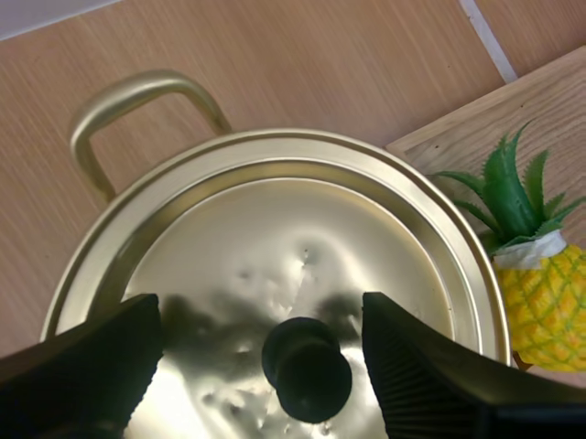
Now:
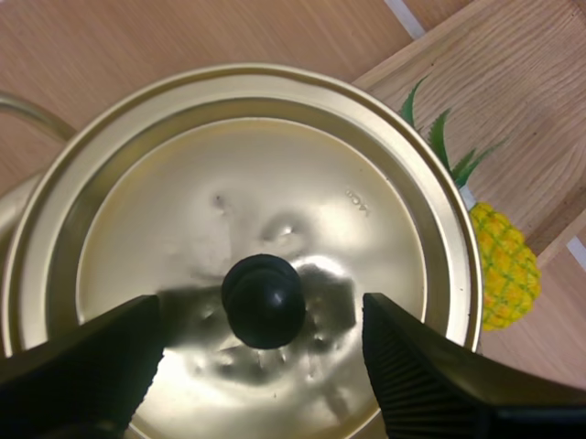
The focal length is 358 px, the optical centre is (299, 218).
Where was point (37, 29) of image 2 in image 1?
[168, 24]
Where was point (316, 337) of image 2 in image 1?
hidden
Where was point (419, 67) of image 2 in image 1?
[509, 107]
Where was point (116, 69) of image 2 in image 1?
[232, 69]
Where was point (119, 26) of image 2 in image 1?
[240, 30]
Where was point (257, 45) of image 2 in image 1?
[361, 65]
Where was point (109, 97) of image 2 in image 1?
[222, 93]
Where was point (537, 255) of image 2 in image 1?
out of view
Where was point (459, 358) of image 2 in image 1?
on the gripper
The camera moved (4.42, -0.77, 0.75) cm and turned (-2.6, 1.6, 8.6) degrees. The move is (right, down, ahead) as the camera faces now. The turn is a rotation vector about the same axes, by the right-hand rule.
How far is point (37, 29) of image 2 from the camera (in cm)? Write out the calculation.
Match in image 1: (168, 24)
Lens distortion: small
Corrected for the turn = (168, 24) rotated by (2.6, -1.6, -8.6) degrees = (123, 24)
Shift in x = 123 - 37 = 86 px
Pixels from centre = 123 - 299 = -176 px
Depth = (focal length * move right - pixels from centre * move ahead) / shift = (358 * 4.42 - (-176) * 0.75) / 86 = (1582.36 - (-132)) / 86 = 1714.36 / 86 = 19.9 cm
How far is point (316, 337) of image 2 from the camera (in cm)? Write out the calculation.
Match in image 1: hidden, so can't triangulate
Depth ≈ 13.5 cm
